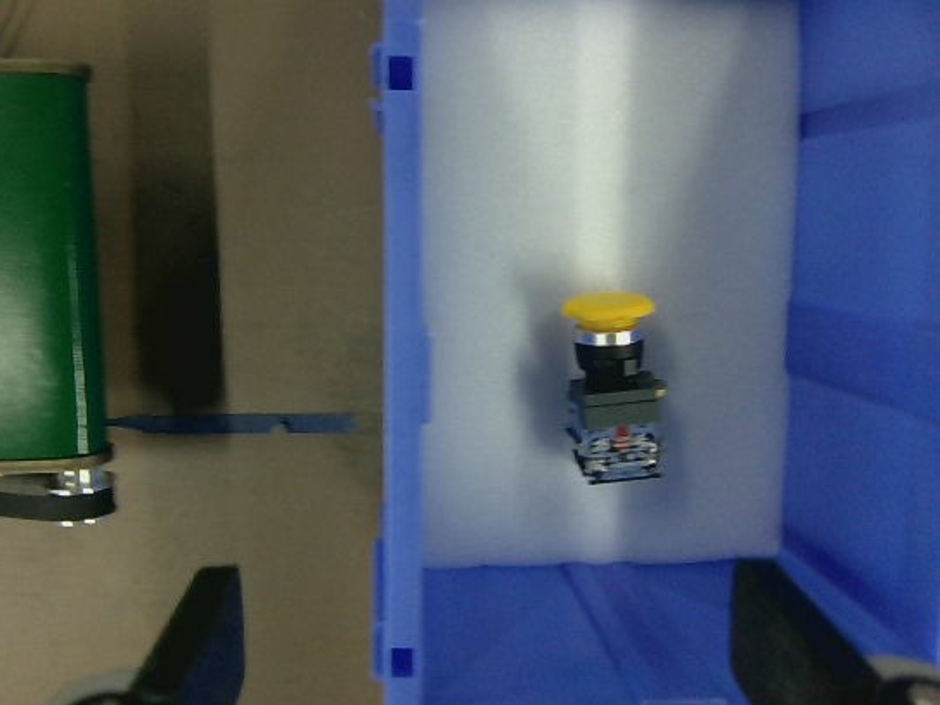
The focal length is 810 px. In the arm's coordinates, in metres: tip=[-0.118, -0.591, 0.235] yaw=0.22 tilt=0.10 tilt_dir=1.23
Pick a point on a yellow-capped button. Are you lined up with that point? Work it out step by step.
Yellow-capped button: at (613, 309)
Going straight down, the gripper lands at: (426, 406)
Error right in the picture ~ 0.082 m
Error up in the picture ~ 0.044 m
Picture right, in the arm's axes = (cos(yaw), sin(yaw)) = (cos(0.22), sin(0.22)) = (0.976, 0.218)
Picture up, in the arm's axes = (-sin(yaw), cos(yaw)) = (-0.218, 0.976)
Move = error right * picture right + error up * picture up = 0.082 * (0.976, 0.218) + 0.044 * (-0.218, 0.976) = (0.070, 0.061) m
New position = tip + move = (-0.118, -0.591) + (0.070, 0.061) = (-0.048, -0.530) m
Length of the move = sqrt(0.070**2 + 0.061**2) = 0.093 m
Lined up (within 0.02 m)? 0.093 >= 0.02, so no
